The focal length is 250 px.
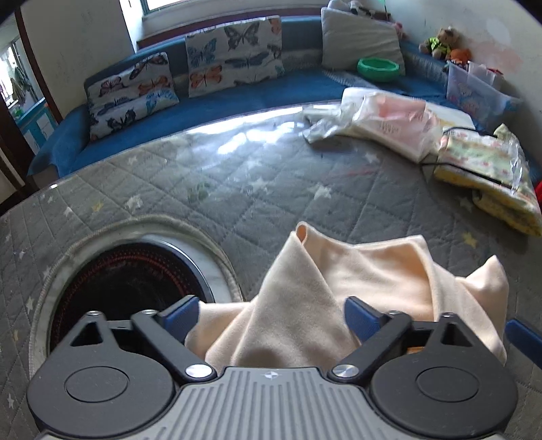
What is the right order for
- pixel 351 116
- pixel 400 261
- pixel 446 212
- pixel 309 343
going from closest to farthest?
pixel 309 343 → pixel 400 261 → pixel 446 212 → pixel 351 116

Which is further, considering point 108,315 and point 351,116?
point 351,116

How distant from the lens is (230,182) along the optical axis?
11.99 inches

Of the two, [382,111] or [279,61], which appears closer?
[382,111]

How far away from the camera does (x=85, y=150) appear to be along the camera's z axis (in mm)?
1112

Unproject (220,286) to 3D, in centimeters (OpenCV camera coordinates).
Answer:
(-4.9, 4.4, 22.9)

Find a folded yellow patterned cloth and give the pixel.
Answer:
[487, 173]

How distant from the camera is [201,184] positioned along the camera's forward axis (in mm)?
309

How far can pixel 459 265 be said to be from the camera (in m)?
0.207

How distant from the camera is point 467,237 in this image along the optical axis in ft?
0.733

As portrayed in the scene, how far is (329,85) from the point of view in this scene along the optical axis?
1.201 meters

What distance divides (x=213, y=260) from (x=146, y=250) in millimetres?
86

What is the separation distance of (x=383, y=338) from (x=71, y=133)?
167.9cm

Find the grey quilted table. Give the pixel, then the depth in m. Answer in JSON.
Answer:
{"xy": [237, 190], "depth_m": 0.295}

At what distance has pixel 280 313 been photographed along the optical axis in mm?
164

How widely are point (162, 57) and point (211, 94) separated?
1.477 ft

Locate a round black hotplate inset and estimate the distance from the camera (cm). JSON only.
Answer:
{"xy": [125, 288], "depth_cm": 23.7}

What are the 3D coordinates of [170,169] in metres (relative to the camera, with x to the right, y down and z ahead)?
(-0.149, -0.101, 0.339)

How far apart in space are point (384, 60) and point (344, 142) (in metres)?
1.422

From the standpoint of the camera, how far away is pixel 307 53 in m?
1.350

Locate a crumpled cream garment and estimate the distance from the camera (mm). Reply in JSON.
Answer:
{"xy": [355, 281], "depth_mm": 193}
